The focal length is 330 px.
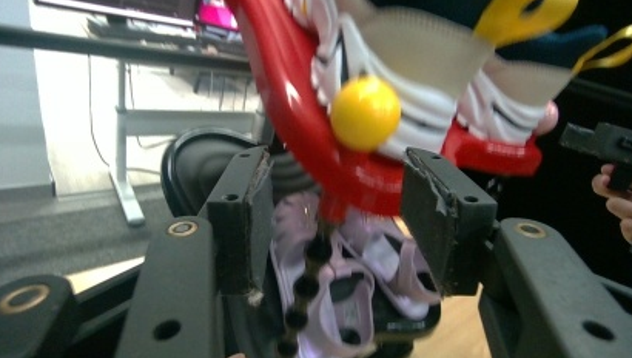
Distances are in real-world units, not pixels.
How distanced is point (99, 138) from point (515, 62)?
6.797 ft

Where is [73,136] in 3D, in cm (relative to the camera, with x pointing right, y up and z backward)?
(-142.1, 24.8, -192.8)

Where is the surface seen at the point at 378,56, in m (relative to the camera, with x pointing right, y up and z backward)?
(0.031, 0.061, -0.164)

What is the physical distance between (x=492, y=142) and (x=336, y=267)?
0.524 feet

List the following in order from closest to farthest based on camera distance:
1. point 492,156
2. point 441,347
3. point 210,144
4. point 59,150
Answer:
point 492,156
point 210,144
point 441,347
point 59,150

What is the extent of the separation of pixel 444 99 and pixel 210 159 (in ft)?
0.869

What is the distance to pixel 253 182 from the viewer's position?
8.8cm

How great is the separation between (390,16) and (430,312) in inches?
13.49

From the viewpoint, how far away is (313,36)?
0.727 feet

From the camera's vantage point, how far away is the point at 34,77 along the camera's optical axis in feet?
4.018

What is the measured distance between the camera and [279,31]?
19.7 cm

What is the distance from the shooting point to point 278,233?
0.329 m

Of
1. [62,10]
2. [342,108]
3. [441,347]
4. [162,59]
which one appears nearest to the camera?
[342,108]

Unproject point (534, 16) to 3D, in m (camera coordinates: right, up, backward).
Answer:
(0.089, 0.066, -0.135)

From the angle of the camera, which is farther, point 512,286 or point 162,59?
point 162,59

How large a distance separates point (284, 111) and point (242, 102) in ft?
9.495

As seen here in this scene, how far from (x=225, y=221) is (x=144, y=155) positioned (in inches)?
84.61

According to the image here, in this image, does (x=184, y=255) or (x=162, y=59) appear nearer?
(x=184, y=255)

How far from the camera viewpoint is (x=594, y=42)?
0.230 meters

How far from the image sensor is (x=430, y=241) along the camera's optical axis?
0.091m

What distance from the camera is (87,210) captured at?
144.8 cm

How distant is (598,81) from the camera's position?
105.2cm

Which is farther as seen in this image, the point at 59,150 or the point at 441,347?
the point at 59,150
